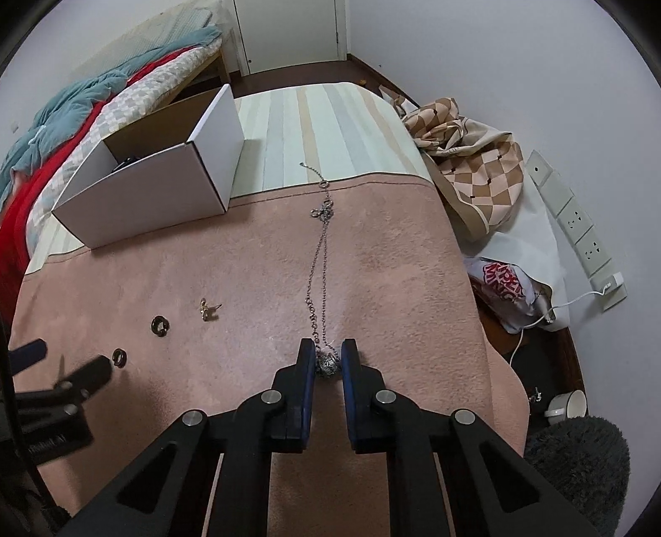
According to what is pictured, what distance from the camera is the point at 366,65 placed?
1.465 metres

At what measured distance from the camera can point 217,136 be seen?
0.556ft

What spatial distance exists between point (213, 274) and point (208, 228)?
0.148 feet

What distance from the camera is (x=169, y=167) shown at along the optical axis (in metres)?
0.140

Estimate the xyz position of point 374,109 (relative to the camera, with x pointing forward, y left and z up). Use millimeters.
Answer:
(269, -54, 195)

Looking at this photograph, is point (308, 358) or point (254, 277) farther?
point (254, 277)

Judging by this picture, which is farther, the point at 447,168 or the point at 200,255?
the point at 447,168

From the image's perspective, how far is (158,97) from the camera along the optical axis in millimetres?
585

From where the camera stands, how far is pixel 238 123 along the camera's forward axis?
224 millimetres

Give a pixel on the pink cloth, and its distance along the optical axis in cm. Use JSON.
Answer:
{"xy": [392, 290], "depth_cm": 15.0}

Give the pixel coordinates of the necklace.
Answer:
(319, 264)

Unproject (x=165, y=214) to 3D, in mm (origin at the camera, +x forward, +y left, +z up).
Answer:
(176, 134, 46)

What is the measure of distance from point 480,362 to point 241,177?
0.233 metres

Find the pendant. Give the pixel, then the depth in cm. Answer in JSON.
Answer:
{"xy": [327, 364], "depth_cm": 12.7}

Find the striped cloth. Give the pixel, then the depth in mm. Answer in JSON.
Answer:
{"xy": [313, 131], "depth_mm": 244}

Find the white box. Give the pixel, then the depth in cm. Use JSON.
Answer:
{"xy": [162, 185], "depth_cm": 15.1}

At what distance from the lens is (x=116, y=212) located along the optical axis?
157 millimetres

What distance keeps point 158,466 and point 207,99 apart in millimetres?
282

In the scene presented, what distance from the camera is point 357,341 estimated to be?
135 mm

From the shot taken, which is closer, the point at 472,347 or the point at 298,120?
the point at 472,347

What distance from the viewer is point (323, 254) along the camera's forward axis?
0.539 feet
